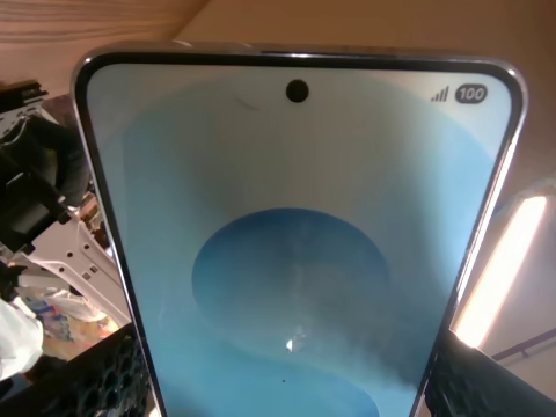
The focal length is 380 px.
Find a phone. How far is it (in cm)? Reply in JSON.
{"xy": [298, 168], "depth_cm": 6.7}
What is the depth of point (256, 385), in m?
0.094
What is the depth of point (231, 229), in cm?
7.3
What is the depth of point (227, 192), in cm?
6.9
